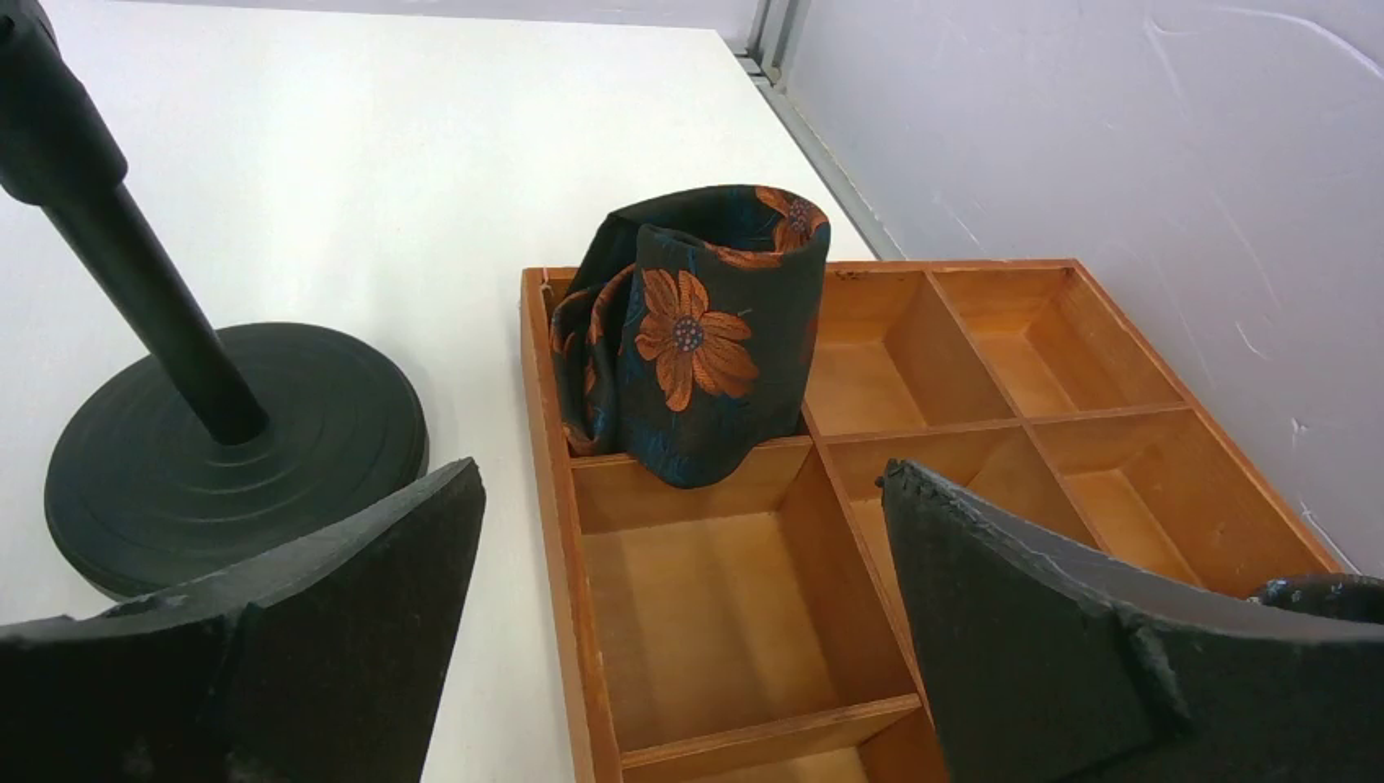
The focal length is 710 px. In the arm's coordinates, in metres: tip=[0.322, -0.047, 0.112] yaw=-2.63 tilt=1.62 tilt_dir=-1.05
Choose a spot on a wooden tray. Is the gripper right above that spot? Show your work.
Wooden tray: at (567, 539)
Going straight down, the gripper lands at: (626, 652)
Offset right in the picture ≈ -0.023 m
Offset up in the picture ≈ 0.013 m
Picture right, in the arm's axes = (cos(yaw), sin(yaw)) = (cos(-2.63), sin(-2.63)) = (-0.872, -0.490)
Picture up, in the arm's axes = (-sin(yaw), cos(yaw)) = (0.490, -0.872)
Move = offset right × picture right + offset up × picture up = -0.023 × (-0.872, -0.490) + 0.013 × (0.490, -0.872) = (0.026, 0.000) m
Target = tip + move = (0.322, -0.047) + (0.026, 0.000) = (0.348, -0.047) m
Length of the move = √(0.026² + 0.000²) = 0.026 m
Lined up (within 0.02 m)? 0.026 ≥ 0.02, so no
